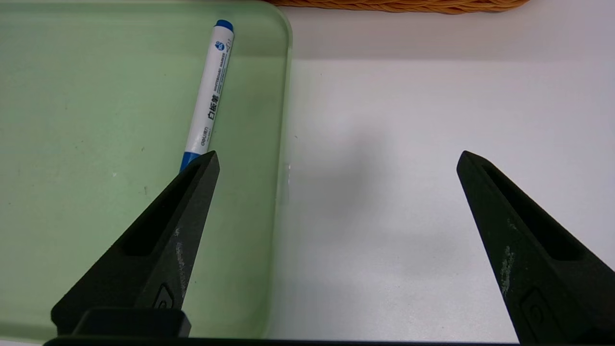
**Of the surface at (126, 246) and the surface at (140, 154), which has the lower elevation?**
The surface at (140, 154).

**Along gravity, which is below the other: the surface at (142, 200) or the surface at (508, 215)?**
The surface at (142, 200).

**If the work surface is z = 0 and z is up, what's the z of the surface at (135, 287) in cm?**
16.5 centimetres.

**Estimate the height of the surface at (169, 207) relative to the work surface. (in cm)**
14.2 centimetres.

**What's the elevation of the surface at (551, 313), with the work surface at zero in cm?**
15.2 centimetres.

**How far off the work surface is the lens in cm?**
23.4 centimetres.

